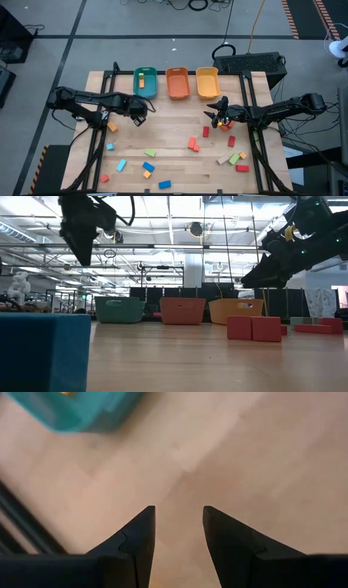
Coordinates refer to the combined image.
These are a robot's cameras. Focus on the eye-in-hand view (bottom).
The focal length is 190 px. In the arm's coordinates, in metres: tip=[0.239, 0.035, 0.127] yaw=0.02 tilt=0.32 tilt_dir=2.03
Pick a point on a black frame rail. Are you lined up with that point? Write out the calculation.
Black frame rail: at (4, 505)
Going straight down, the gripper lands at: (183, 491)
Error right in the picture ≈ -0.269 m
Error up in the picture ≈ -0.024 m
Picture right, in the arm's axes = (cos(yaw), sin(yaw)) = (cos(0.02), sin(0.02)) = (1.000, 0.020)
Picture up, in the arm's axes = (-sin(yaw), cos(yaw)) = (-0.020, 1.000)
Move = error right · picture right + error up · picture up = -0.269 · (1.000, 0.020) + (-0.024) · (-0.020, 1.000) = (-0.269, -0.029) m
Goal = tip + move = (0.239, 0.035) + (-0.269, -0.029) = (-0.030, 0.006) m
Distance to move = √((-0.269)² + (-0.029)²) = 0.271 m
Lined up (within 0.02 m)? 0.271 ≥ 0.02, so no
